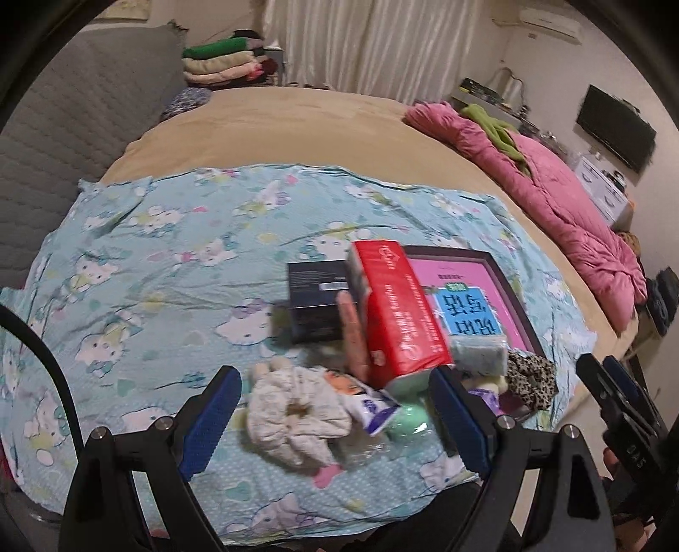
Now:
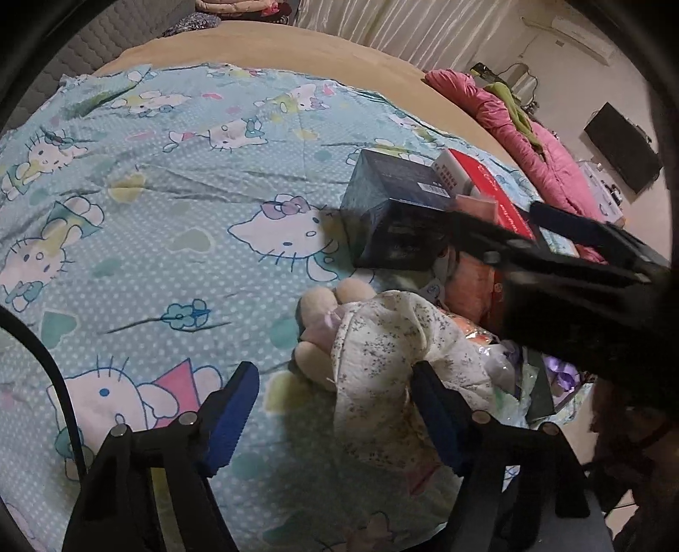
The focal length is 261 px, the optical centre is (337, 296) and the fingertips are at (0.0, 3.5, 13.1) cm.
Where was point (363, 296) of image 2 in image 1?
[281, 367]
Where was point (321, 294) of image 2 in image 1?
[258, 368]
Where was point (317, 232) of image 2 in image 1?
[268, 324]
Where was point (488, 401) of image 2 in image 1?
[344, 429]
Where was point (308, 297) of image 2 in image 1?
[252, 369]
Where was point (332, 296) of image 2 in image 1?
[266, 368]
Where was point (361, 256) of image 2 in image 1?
[294, 337]
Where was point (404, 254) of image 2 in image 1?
[321, 333]
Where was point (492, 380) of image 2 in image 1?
[352, 417]
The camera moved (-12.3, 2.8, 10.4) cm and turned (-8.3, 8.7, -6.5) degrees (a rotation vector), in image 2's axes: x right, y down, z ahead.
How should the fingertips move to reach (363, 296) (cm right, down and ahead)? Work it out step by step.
In image 1: (281, 367)
Lens distortion: small
With the camera's turn undone = (281, 367) rotated by (8.3, -8.7, 6.5) degrees = (234, 321)
Shift in x = 234 − 363 = -129 px
Pixels from centre = 234 − 337 = -103 px
Depth = (focal length × move right − pixels from centre × move ahead) / shift = (261 × (-12.3) − (-103) × 10.4) / (-129) = (-3210.3 − (-1071.2)) / (-129) = -2139.1 / (-129) = 16.6 cm
Right of the camera = (x − centre x) × depth / focal length = (363 − 337) × 16.6 / 261 = 1.7 cm
Down from the camera = (y − centre y) × depth / focal length = (296 − 296) × 16.6 / 261 = 0.0 cm
From the fingertips = (right, down, depth) − fingertips = (1.7, 0.0, 16.6) − (0.0, 3.5, 13.1) = (1.7, -3.5, 3.5) cm
Would the fingertips close on that exact spot? no
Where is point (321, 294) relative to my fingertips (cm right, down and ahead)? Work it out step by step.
In image 1: (258, 368)
Lens distortion: small
With the camera's turn undone = (258, 368) rotated by (8.3, -8.7, 6.5) degrees = (209, 320)
Shift in x = 209 − 321 = -112 px
Pixels from centre = 209 − 337 = -128 px
Depth = (focal length × move right − pixels from centre × move ahead) / shift = (261 × (-12.3) − (-128) × 10.4) / (-112) = (-3210.3 − (-1331.2)) / (-112) = -1879.1 / (-112) = 16.8 cm
Right of the camera = (x − centre x) × depth / focal length = (321 − 337) × 16.8 / 261 = -1.0 cm
Down from the camera = (y − centre y) × depth / focal length = (294 − 296) × 16.8 / 261 = -0.1 cm
From the fingertips = (right, down, depth) − fingertips = (-1.0, -0.1, 16.8) − (0.0, 3.5, 13.1) = (-1.0, -3.6, 3.7) cm
Would the fingertips close on that exact spot? no
